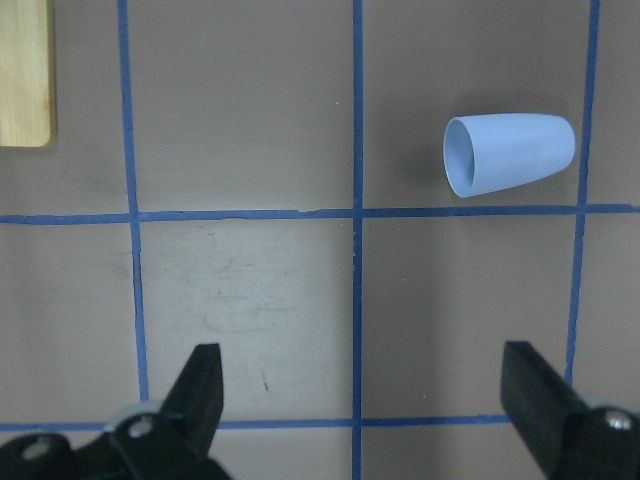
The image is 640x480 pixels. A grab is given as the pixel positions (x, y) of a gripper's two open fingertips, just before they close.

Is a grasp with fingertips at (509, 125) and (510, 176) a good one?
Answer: No

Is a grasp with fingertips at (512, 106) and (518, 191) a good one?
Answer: Yes

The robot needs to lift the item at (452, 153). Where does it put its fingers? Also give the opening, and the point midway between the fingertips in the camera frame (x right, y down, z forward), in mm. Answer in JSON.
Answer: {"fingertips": [[508, 103], [511, 197]], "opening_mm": 90, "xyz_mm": [176, -85, 454]}

